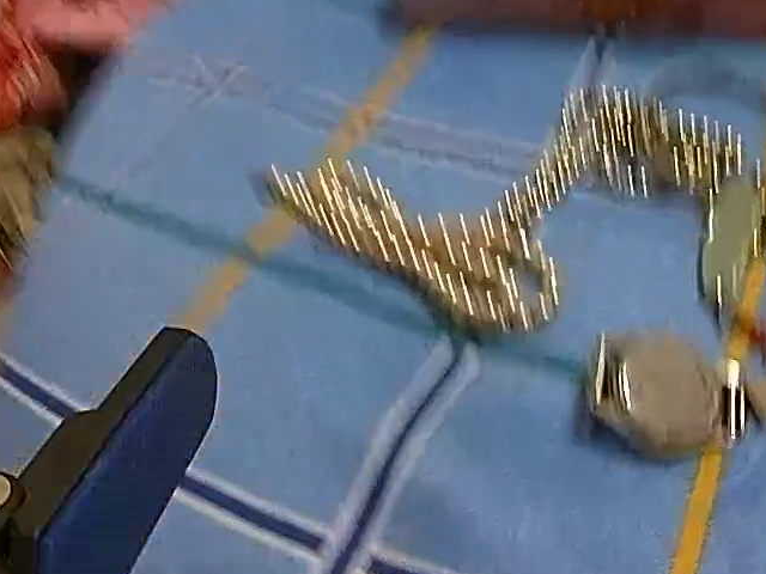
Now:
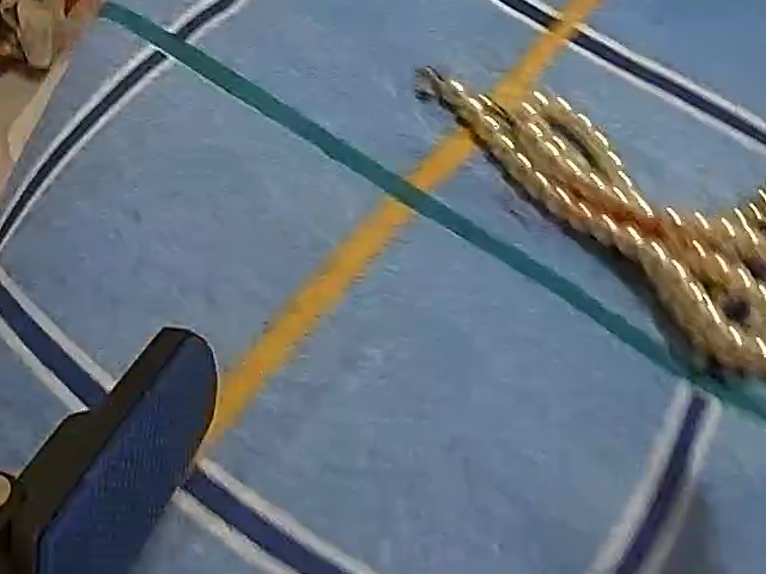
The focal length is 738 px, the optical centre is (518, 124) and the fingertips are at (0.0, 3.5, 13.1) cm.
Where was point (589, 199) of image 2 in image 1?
[374, 235]
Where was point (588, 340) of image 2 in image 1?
[375, 331]
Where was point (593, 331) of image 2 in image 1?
[378, 325]
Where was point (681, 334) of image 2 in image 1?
[445, 314]
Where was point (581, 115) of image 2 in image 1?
[373, 176]
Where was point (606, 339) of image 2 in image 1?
[388, 328]
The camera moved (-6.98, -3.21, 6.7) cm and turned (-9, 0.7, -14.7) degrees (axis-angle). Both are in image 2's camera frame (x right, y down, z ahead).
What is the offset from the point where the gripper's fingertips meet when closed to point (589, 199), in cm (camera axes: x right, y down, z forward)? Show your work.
Same point in image 1: (374, 235)
Lens distortion: small
Without the rotation = (374, 235) rotated by (9, -0.7, 14.7) degrees = (357, 79)
Disparity in x = 357 − 589 = -232 px
Pixels from centre = 357 − 518 = -161 px
Depth = (focal length × move right − pixels from centre × move ahead) / disparity = (738 × (-6.98) − (-161) × 6.7) / (-232) = (-5151.24 − (-1078.7)) / (-232) = -4072.54 / (-232) = 17.6 cm
Right of the camera = (x − centre x) × depth / focal length = (589 − 518) × 17.6 / 738 = 1.7 cm
Down from the camera = (y − centre y) × depth / focal length = (199 − 124) × 17.6 / 738 = 1.8 cm
Offset = (right, down, depth) − fingertips = (1.7, 1.8, 17.6) − (0.0, 3.5, 13.1) = (1.7, -1.7, 4.5) cm
Is that point where the fingertips would close? no
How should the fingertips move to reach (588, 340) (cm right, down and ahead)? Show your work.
Same point in image 1: (375, 331)
Lens distortion: small
Without the rotation = (375, 331) rotated by (9, -0.7, 14.7) degrees = (337, 169)
Disparity in x = 337 − 588 = -251 px
Pixels from centre = 337 − 518 = -181 px
Depth = (focal length × move right − pixels from centre × move ahead) / disparity = (738 × (-6.98) − (-181) × 6.7) / (-251) = (-5151.24 − (-1212.7)) / (-251) = -3938.54 / (-251) = 15.7 cm
Right of the camera ≈ 1.5 cm
Down from the camera ≈ 4.8 cm
Offset = (right, down, depth) − fingertips = (1.5, 4.8, 15.7) − (0.0, 3.5, 13.1) = (1.5, 1.3, 2.6) cm
Is that point where the fingertips would close? no
